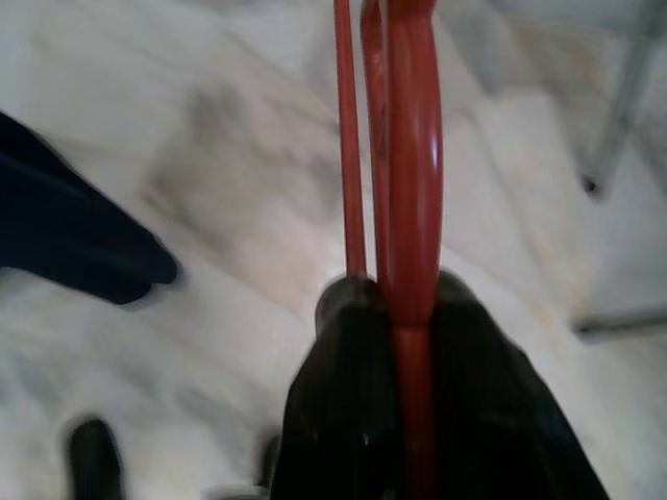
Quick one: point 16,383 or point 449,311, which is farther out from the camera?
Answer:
point 16,383
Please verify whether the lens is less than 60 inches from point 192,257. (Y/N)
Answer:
Y
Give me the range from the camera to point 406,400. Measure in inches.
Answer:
2.6 inches
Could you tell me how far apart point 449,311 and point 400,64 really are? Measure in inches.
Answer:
1.6 inches
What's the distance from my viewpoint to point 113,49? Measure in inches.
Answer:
32.5 inches
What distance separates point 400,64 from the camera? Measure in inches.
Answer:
2.6 inches
